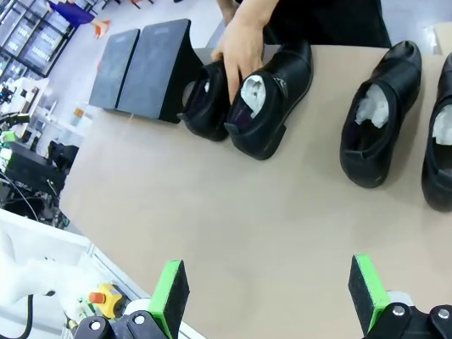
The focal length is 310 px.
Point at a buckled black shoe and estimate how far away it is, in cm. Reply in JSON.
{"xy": [270, 93], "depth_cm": 48.9}
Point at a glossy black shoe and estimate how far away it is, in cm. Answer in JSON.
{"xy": [398, 64], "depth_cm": 42.8}
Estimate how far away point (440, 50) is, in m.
1.226
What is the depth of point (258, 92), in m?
0.500
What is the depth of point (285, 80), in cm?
50.6
